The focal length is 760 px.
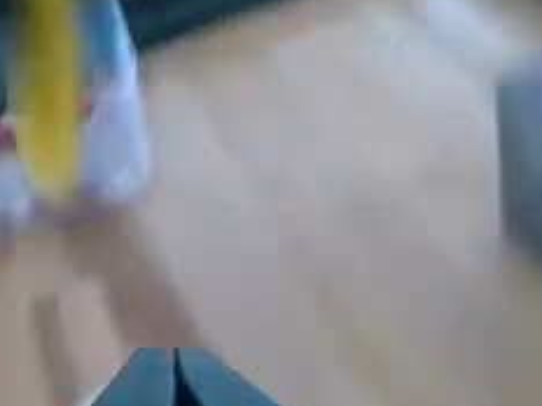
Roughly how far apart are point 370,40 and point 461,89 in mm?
86

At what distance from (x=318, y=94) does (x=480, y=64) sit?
103 mm

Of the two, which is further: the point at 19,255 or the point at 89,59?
the point at 19,255

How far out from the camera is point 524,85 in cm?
39.5

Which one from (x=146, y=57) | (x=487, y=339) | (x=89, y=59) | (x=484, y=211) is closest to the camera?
(x=89, y=59)

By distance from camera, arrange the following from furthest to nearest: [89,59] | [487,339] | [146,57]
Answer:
[146,57], [487,339], [89,59]

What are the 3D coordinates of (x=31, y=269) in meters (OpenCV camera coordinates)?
(-0.145, 0.040, 0.444)

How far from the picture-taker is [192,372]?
0.094 metres

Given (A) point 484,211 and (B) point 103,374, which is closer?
(B) point 103,374

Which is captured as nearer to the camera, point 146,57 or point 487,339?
point 487,339

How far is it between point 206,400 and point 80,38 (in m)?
0.087

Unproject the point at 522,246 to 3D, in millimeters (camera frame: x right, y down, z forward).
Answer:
(122, 23, 419)

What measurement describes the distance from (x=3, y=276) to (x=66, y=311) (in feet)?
0.184

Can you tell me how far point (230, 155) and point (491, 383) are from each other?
21.8 centimetres

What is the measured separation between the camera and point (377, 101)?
52.5 cm

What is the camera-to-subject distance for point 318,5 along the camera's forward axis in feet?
2.042

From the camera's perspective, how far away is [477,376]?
36.6cm

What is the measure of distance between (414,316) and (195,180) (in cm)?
16.5

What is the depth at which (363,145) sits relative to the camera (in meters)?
0.493

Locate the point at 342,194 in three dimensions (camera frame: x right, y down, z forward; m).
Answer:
(0.038, -0.004, 0.463)

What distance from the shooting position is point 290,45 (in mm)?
589

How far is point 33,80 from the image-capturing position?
14.8 centimetres

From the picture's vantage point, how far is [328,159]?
19.20 inches
